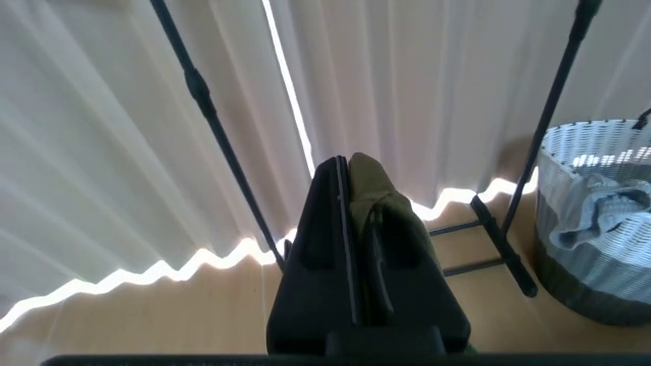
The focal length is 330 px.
the spot at [85, 185] z distance from camera: 0.931 metres
depth reading for the spot at [369, 100]: 0.876 metres
camera range to the spot at [250, 241]: 1.281 metres
the spot at [236, 32] range from camera: 0.724 metres
the spot at [148, 249] depth: 1.185 metres
3D distance between the spot at [85, 185] and the spot at [482, 279]: 1.237 metres
the spot at [248, 346] range from camera: 1.058 metres
depth at the spot at [482, 279]: 1.069 metres
